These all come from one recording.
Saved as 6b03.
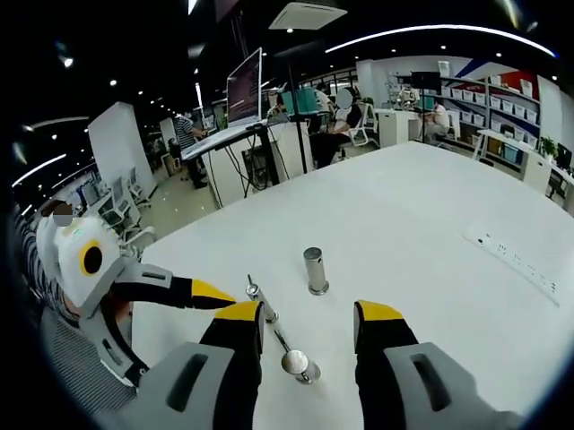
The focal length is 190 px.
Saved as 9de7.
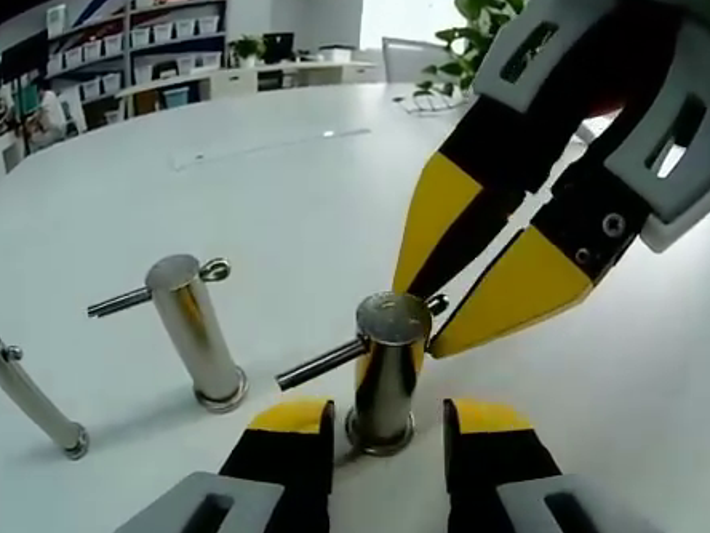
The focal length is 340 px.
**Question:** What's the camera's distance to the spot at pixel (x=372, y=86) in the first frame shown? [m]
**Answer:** Judging by eye, the spot at pixel (x=372, y=86) in the first frame shown is 4.29 meters from the camera.

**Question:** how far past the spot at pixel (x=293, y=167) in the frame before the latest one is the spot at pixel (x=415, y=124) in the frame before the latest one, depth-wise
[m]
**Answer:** The additional distance from the camera to the spot at pixel (x=415, y=124) in the frame before the latest one, beyond the spot at pixel (x=293, y=167) in the frame before the latest one, is 0.68 meters.

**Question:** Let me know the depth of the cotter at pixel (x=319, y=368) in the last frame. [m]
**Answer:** The camera sees the cotter at pixel (x=319, y=368) in the last frame at a depth of 0.08 meters.

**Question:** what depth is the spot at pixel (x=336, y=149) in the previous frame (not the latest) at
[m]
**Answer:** The camera is separated from the spot at pixel (x=336, y=149) in the previous frame (not the latest) by 2.17 meters.

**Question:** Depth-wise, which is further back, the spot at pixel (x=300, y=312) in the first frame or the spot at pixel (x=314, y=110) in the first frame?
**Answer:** Checking the spot at pixel (x=300, y=312) in the first frame against the spot at pixel (x=314, y=110) in the first frame, the farther from the camera turns out to be the spot at pixel (x=314, y=110) in the first frame.

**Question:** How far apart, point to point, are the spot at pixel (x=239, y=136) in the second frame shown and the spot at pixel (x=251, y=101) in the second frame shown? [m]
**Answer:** The distance separating the spot at pixel (x=239, y=136) in the second frame shown and the spot at pixel (x=251, y=101) in the second frame shown is roughly 0.37 meters.

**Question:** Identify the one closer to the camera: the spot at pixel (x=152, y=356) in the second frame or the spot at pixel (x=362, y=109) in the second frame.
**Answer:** Between the spot at pixel (x=152, y=356) in the second frame and the spot at pixel (x=362, y=109) in the second frame, the one closer to the camera is the spot at pixel (x=152, y=356) in the second frame.

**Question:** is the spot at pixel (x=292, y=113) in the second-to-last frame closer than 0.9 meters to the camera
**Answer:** No

